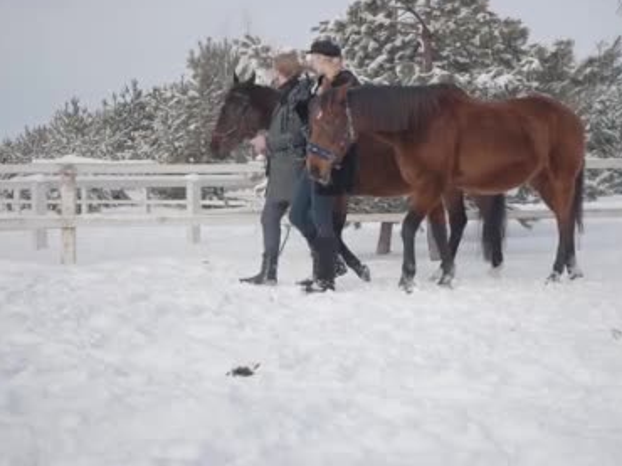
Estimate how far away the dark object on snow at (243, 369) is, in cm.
291.0
